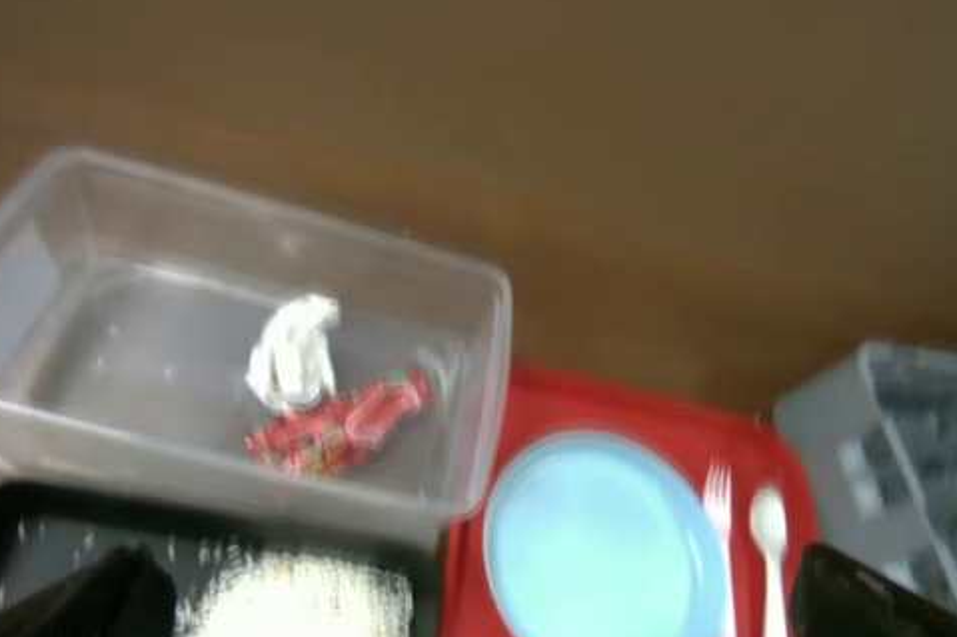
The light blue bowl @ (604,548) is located 40.6 cm from the end effector's fingertips.
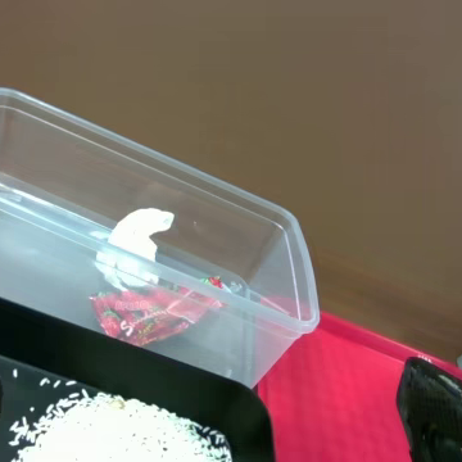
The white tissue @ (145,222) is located 29.1 cm from the end effector's fingertips.
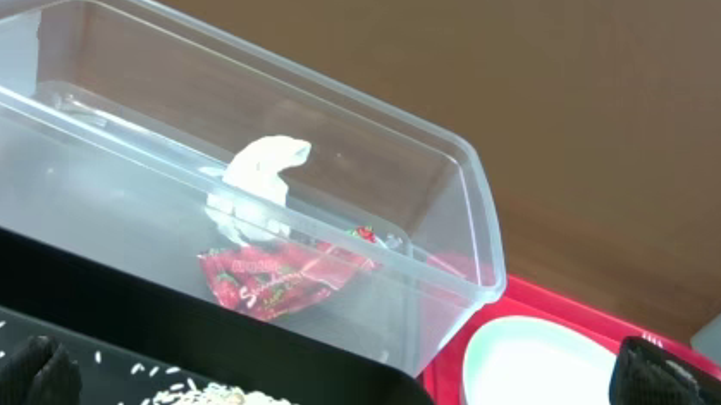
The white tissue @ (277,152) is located 29.2 cm from the end effector's fingertips.
